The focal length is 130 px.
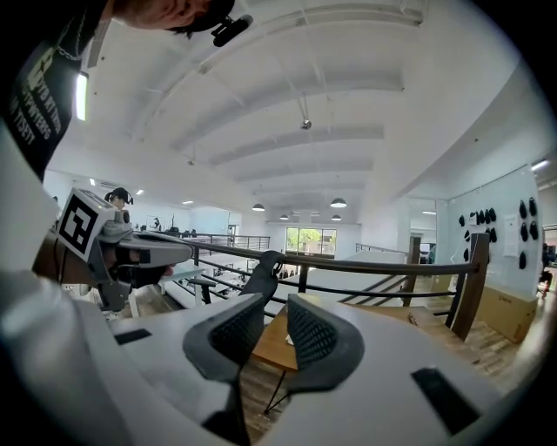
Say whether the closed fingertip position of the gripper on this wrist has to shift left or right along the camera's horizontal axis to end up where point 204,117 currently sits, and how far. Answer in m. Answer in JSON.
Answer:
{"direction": "left", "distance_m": 1.596}

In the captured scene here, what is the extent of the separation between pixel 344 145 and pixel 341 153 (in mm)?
347

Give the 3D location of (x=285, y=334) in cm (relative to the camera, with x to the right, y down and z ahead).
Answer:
(3.7, 47.4, 50.3)

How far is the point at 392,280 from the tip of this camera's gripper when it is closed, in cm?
274.8

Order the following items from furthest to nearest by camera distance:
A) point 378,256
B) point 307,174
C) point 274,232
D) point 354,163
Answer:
1. point 274,232
2. point 307,174
3. point 354,163
4. point 378,256

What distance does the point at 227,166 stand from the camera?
14.092ft

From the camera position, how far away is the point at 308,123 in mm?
1637

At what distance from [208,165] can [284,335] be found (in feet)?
17.314

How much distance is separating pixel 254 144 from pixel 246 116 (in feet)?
3.224

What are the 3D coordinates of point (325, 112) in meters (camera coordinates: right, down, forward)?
(0.984, -2.374, 2.104)

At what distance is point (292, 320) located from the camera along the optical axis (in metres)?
0.097

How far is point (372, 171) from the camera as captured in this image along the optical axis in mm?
3418

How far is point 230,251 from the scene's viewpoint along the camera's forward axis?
1283 mm

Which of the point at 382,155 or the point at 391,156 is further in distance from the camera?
the point at 382,155

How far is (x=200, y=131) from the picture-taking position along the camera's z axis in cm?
253.1

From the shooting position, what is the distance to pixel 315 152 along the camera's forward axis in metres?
3.362

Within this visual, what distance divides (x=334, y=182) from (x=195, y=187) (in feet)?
16.906

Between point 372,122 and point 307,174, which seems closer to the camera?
point 372,122

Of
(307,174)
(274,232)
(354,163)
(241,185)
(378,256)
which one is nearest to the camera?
(378,256)

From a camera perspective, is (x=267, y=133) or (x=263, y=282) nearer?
(x=263, y=282)

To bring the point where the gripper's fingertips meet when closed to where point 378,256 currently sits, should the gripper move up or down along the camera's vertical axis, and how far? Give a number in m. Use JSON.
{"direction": "down", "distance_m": 0.429}

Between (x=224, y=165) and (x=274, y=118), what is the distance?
2.576m

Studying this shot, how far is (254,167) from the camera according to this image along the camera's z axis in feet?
14.126

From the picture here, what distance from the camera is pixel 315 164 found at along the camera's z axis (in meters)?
3.849

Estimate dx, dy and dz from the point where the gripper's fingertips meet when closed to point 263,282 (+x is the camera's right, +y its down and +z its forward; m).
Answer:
(-0.090, 0.305, 0.735)

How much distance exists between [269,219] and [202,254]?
336.1 cm

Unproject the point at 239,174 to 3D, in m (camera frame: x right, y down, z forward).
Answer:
(-1.465, -2.085, 4.777)
